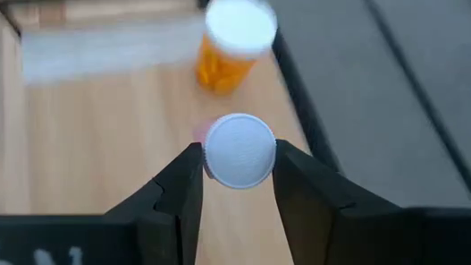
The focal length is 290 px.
- Tell me the distance from the viewpoint to the pink bottle. Measure in centimetres.
- 9.9 centimetres.
- Would the pink bottle make it through a 4.6 centimetres-wide passage? (Y/N)
- Y.
